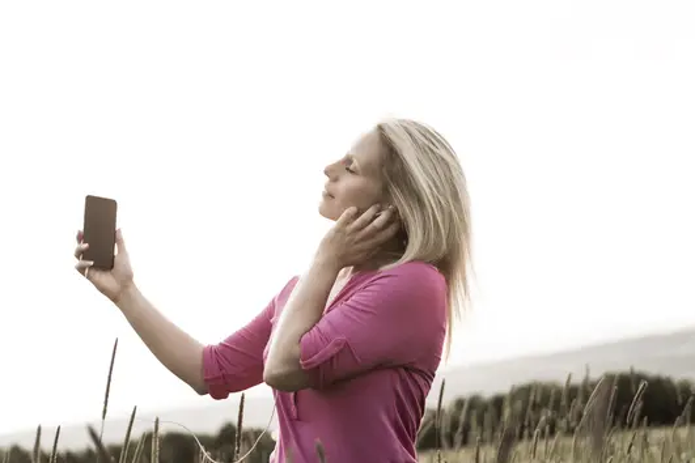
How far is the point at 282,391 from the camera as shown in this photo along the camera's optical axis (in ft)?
7.63

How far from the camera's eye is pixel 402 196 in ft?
7.93

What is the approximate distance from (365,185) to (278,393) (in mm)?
558

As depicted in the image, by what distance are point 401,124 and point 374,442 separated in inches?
32.2

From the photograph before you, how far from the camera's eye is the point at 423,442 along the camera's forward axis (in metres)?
4.15

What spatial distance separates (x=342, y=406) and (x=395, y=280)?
311mm

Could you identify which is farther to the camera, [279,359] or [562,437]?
[562,437]

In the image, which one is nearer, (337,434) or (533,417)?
(337,434)

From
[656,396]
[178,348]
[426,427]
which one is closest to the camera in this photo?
[178,348]

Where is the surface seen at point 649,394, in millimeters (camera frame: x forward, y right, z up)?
(7824, 2409, -1298)

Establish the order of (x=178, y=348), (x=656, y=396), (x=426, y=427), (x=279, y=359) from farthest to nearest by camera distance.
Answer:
(x=656, y=396)
(x=426, y=427)
(x=178, y=348)
(x=279, y=359)

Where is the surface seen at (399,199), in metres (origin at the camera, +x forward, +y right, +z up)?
(2.40, 0.13, 0.08)

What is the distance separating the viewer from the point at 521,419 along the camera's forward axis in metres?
4.33

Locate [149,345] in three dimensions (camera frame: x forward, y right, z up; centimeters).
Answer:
(288, -58, -34)

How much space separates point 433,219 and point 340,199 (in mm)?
241

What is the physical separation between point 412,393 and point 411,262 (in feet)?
1.01

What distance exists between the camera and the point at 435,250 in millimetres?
2380

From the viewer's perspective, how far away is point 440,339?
234cm

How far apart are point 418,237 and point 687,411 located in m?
2.14

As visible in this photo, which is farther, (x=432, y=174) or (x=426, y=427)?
(x=426, y=427)

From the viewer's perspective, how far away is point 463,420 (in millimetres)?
4044

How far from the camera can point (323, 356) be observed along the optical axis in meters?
2.11

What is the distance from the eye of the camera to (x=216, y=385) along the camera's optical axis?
2.90m
